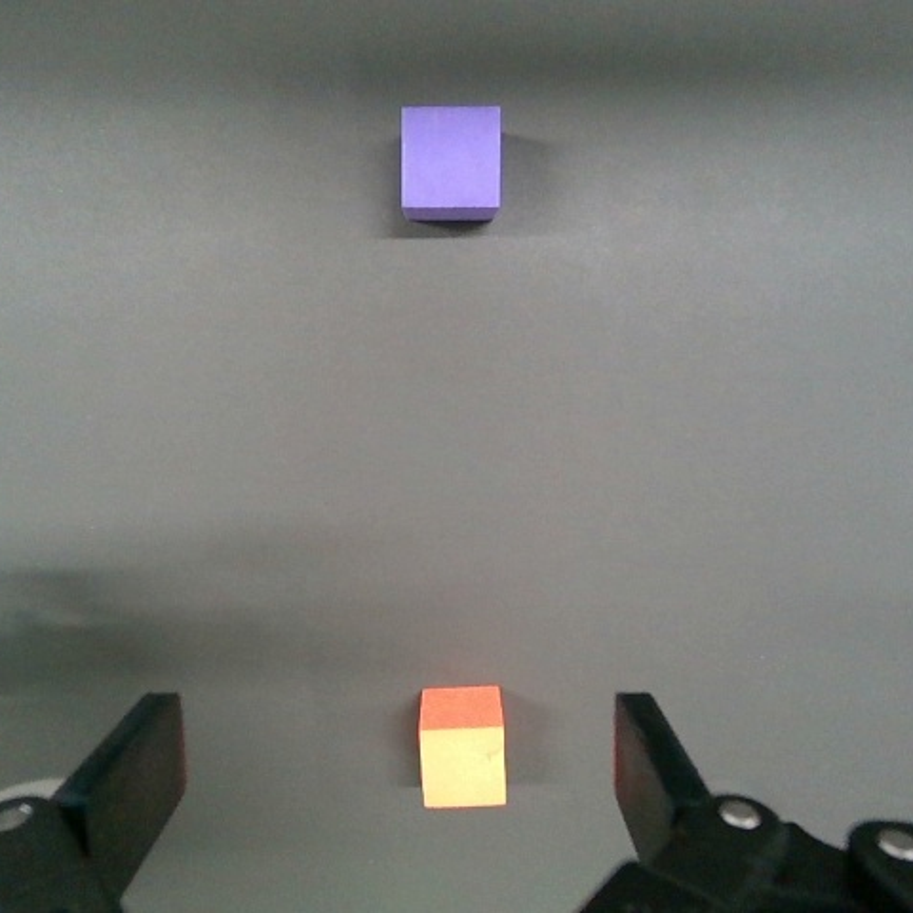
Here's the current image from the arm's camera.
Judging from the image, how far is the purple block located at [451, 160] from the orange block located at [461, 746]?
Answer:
0.395 m.
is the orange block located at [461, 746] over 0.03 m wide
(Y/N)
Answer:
Y.
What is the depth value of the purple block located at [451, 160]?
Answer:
0.457 m.
